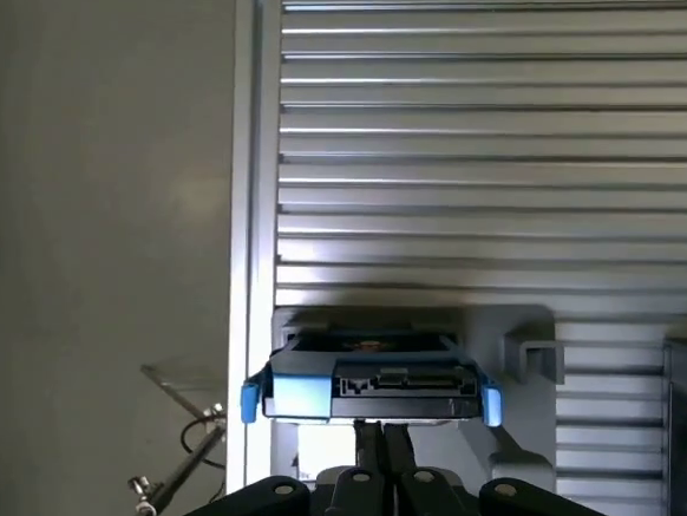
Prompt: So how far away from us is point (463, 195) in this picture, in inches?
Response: About 14.3 inches from the camera.

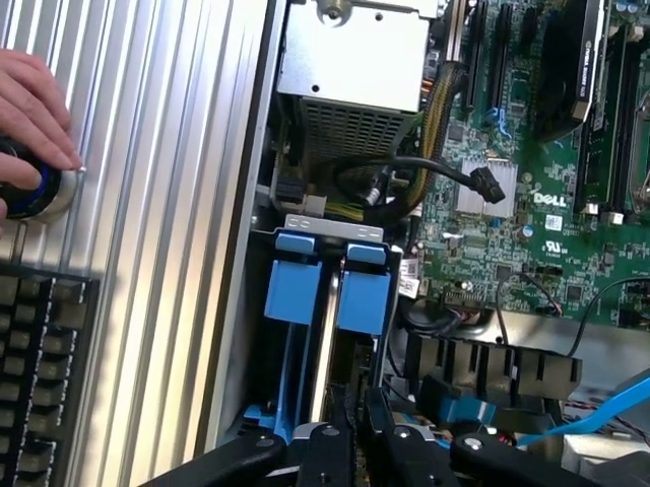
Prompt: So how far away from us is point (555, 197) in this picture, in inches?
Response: About 12.7 inches from the camera.

